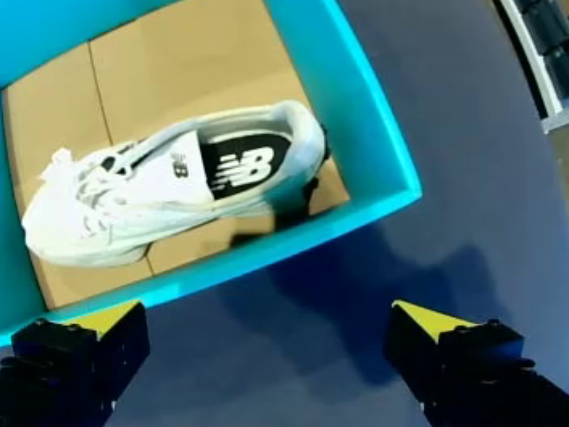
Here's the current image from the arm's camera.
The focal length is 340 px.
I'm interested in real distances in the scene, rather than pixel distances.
The distance separating point [42, 197] and point [427, 74] is roughly 428 millimetres.
Point [218, 37] is at a depth of 327 millimetres.
Comparing point [213, 147] with point [316, 371], the nearer to the camera is point [213, 147].
Looking through the camera, point [182, 28] is about 323 millimetres away.
In camera coordinates, point [427, 74] has a depth of 354 millimetres.
